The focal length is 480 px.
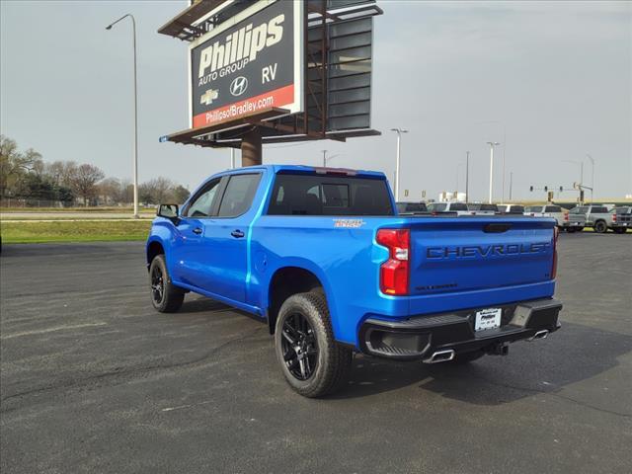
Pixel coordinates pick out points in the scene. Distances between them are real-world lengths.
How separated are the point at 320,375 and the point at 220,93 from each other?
66.1ft

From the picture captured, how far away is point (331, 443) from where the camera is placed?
10.5ft

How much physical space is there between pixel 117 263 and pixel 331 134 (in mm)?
11562

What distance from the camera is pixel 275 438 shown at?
326 cm

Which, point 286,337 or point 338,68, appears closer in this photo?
point 286,337

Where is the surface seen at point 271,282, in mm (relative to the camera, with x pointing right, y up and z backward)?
(-406, -415, -4359)

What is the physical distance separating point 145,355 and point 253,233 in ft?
5.85

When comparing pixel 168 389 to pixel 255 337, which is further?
pixel 255 337

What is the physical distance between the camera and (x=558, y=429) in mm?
3430

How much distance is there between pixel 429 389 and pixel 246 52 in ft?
62.0

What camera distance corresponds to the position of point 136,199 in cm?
3500

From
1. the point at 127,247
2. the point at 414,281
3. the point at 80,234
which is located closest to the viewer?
the point at 414,281

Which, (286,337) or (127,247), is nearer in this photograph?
(286,337)

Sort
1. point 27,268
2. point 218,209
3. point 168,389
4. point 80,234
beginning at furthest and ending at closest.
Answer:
point 80,234 → point 27,268 → point 218,209 → point 168,389

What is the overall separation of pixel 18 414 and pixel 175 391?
1137 mm

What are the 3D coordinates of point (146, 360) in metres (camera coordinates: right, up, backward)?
(-1.70, -1.25, -4.85)

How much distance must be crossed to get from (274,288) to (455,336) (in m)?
1.77

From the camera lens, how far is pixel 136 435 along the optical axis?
3.28m

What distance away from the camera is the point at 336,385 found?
3.82 m

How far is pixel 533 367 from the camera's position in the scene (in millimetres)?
4746

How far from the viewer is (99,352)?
16.8 ft

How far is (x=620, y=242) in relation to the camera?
2358 cm

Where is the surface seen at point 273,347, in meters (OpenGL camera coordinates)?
(-0.48, -1.23, -5.39)
